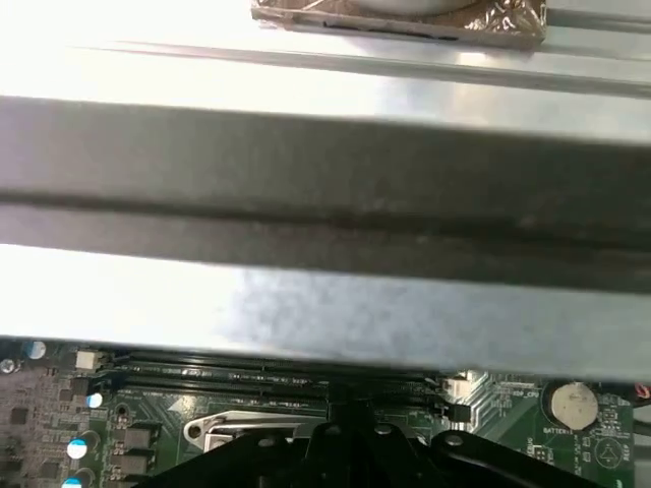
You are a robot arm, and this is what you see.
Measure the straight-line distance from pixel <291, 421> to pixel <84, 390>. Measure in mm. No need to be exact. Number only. 82
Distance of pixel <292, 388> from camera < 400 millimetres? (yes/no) Yes
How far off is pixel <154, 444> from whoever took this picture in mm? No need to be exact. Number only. 169
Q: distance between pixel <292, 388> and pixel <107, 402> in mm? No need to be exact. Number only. 79
